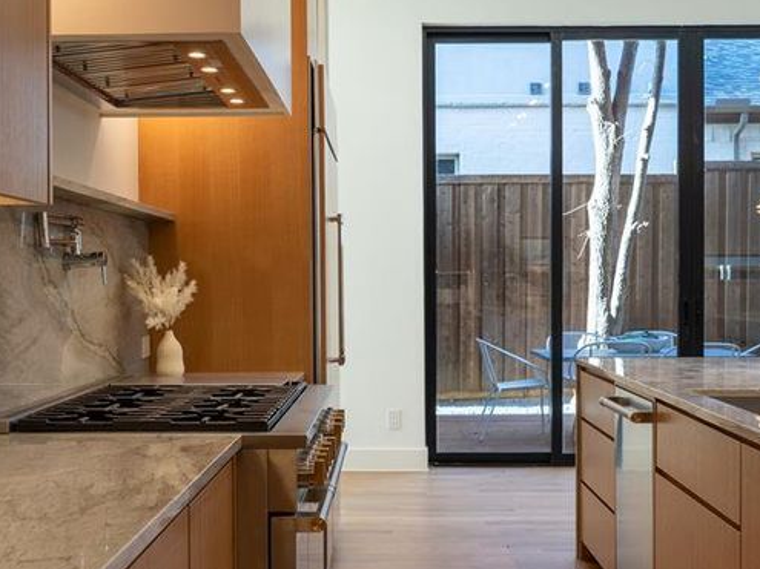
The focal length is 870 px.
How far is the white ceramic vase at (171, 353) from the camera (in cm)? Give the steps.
Edge pixels: (169, 329), (169, 377)
True size ≈ 16.9 cm
Size in the image = 377 − 329 = 48 px
Distance = focal length × true size ÷ size in the image = 870 × 16.9 ÷ 48 = 306.3 cm
